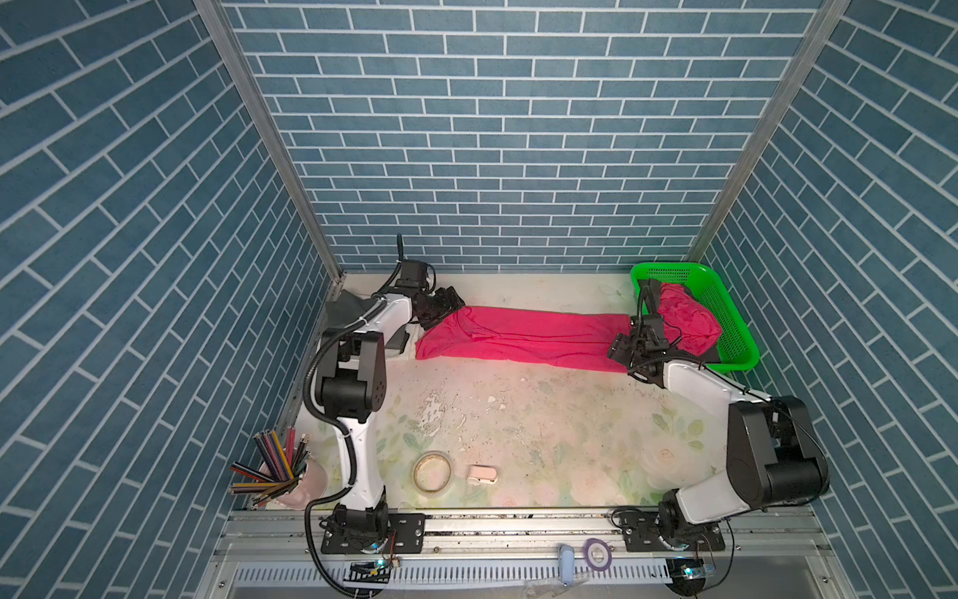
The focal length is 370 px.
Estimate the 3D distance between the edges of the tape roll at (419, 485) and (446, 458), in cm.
8.1
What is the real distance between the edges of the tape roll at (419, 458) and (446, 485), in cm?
8.5
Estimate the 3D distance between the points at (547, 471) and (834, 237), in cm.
76.1
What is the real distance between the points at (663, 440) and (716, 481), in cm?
34.0
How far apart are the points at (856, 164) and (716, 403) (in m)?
0.545
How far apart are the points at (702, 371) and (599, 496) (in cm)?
38.9
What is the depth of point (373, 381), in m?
0.557
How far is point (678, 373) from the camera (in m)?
0.627
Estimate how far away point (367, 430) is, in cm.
58.8
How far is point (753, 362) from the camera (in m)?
0.917
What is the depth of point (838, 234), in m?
0.716
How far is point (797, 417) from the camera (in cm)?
47.0
